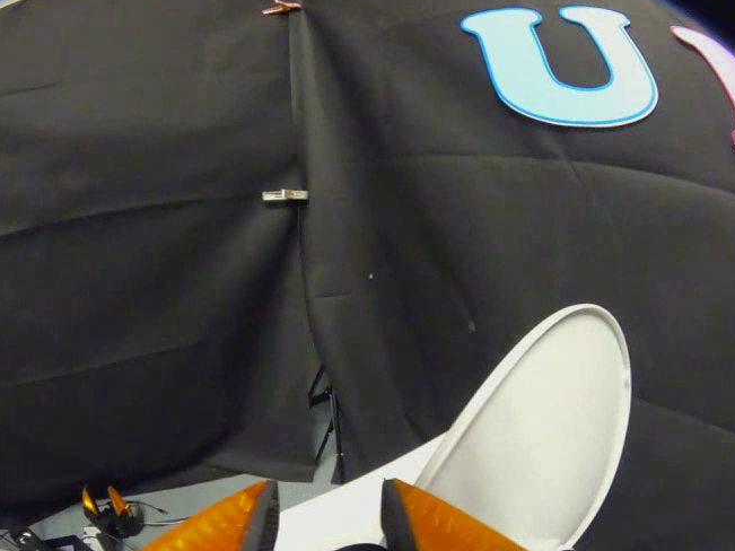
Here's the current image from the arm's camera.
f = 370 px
Estimate, in the real 3D scene, the distance from the tripod leg at pixel (335, 418) to point (289, 195). [mm] Format: JSON Answer: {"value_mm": 729}
the depth at the tripod leg at pixel (335, 418) in mm? Format: JSON Answer: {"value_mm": 1007}
Point (85, 294) is how far from the camera in mm? Format: JSON Answer: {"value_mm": 611}
What is the direct line distance between point (85, 294) and point (323, 440) in mm? Format: JSON Answer: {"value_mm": 908}
Range to point (289, 195) in mm? Format: JSON Answer: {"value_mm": 909}
Measured from the camera, is point (323, 440) farther than point (404, 464)? Format: JSON Answer: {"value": true}
Distance of point (445, 103) from the lens in mm? Format: JSON Answer: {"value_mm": 660}
